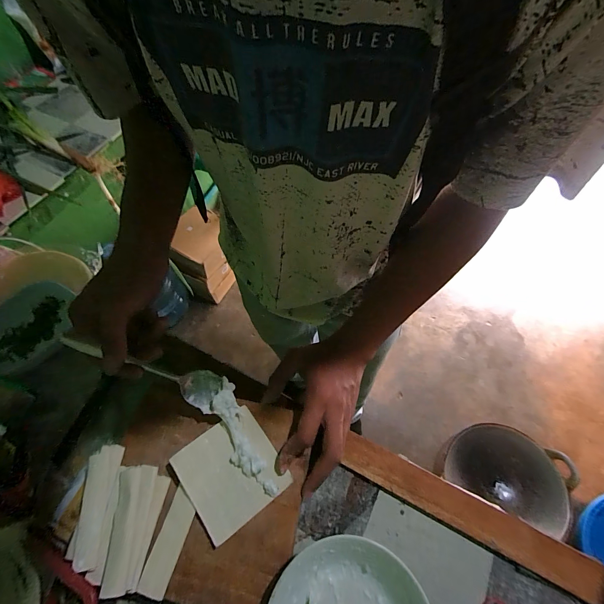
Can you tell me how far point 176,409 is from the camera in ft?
1.206

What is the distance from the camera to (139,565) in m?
0.295

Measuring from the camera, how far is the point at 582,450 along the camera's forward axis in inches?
43.95

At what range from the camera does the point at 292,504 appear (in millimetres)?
317

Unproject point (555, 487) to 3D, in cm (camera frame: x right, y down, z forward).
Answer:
(81.8, 59.9, 97.1)

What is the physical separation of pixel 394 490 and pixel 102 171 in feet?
2.534

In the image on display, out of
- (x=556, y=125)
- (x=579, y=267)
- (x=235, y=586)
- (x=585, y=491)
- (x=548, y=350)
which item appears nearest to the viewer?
(x=556, y=125)

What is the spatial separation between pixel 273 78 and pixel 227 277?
121.5 cm

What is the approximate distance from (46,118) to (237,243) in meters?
0.597

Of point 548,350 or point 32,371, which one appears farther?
point 548,350

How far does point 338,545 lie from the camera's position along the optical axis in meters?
0.292

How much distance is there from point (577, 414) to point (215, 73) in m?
1.616

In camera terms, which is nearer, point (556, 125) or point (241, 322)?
point (556, 125)

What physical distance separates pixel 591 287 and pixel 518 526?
167.4 cm

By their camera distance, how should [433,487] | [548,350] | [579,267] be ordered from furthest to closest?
[579,267]
[548,350]
[433,487]

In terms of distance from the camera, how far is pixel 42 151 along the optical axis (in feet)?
2.061

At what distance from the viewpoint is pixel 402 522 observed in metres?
0.336

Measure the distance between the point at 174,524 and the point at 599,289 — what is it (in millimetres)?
1946

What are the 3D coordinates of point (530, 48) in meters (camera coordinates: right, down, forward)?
(0.128, -0.143, 0.170)

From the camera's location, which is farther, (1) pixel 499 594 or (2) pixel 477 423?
(2) pixel 477 423

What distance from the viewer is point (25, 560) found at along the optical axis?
0.294 meters

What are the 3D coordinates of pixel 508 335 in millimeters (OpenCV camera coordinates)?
(886, 146, 1295)

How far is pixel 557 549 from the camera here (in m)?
0.317
